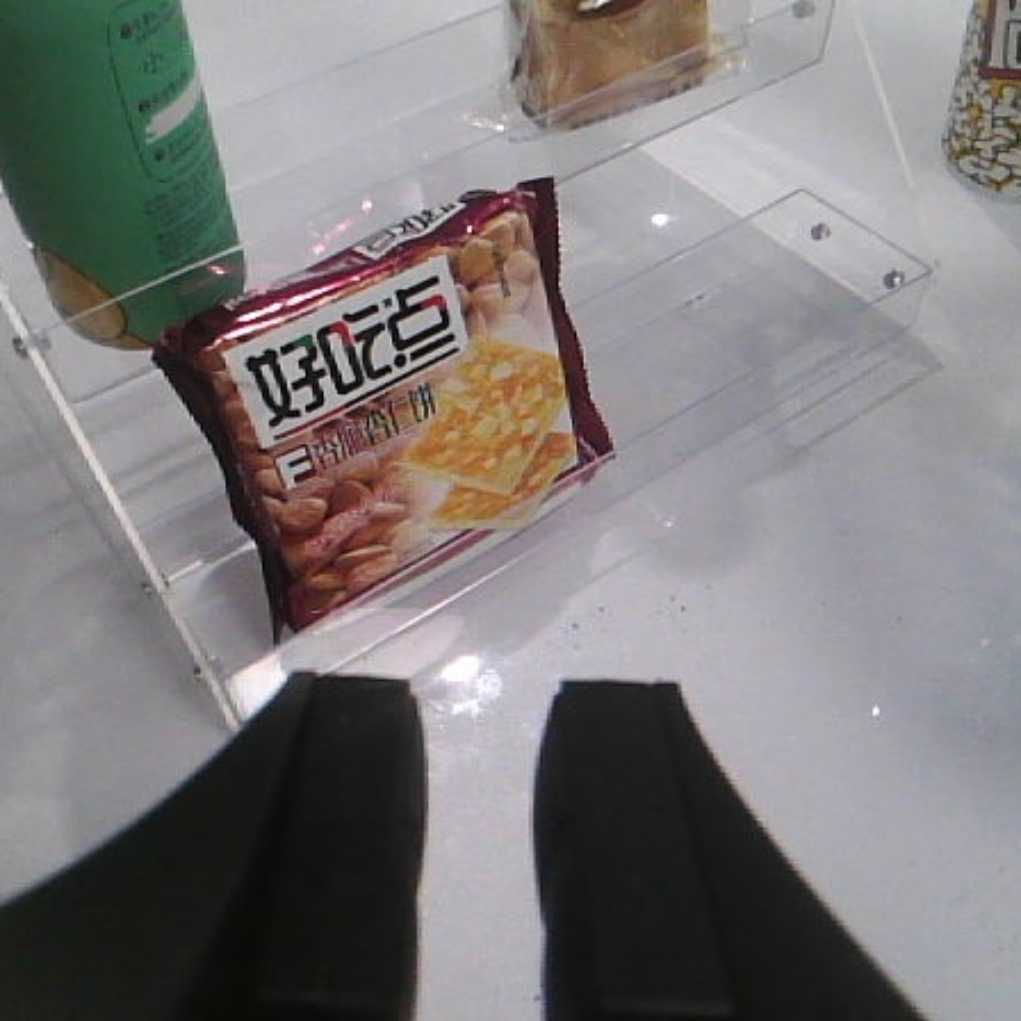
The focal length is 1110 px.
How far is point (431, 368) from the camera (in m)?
0.373
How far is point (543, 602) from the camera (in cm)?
42.1
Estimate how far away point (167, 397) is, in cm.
50.2
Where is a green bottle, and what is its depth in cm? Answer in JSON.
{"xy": [83, 90], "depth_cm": 30.2}
